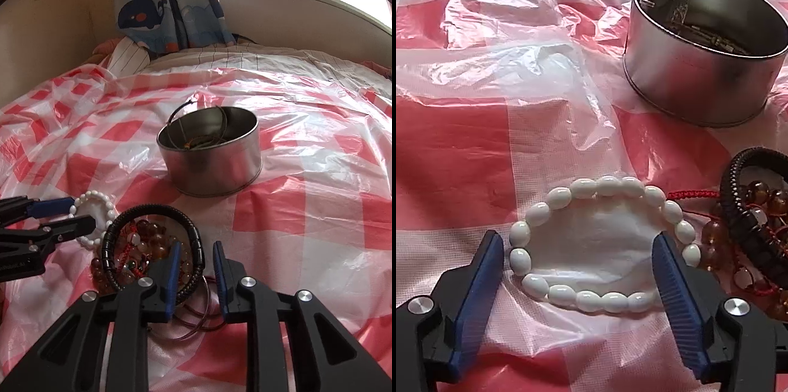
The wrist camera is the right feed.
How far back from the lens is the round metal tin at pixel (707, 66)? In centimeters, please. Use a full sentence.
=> The depth of the round metal tin at pixel (707, 66) is 15.0 centimeters.
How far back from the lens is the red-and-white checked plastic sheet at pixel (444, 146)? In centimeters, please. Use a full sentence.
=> The depth of the red-and-white checked plastic sheet at pixel (444, 146) is 11.5 centimeters.
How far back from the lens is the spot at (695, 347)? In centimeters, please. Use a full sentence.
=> The depth of the spot at (695, 347) is 7.5 centimeters.
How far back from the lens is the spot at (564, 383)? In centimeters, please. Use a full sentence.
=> The depth of the spot at (564, 383) is 10.3 centimeters.
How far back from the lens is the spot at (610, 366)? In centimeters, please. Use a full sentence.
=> The depth of the spot at (610, 366) is 10.8 centimeters.
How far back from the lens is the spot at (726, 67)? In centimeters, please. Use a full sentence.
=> The depth of the spot at (726, 67) is 14.7 centimeters.
